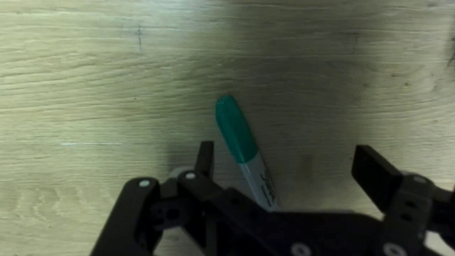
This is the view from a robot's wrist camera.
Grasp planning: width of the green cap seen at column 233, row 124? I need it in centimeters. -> 2.1
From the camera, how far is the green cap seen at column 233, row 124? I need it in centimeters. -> 19.3
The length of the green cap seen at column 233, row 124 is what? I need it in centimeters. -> 5.3
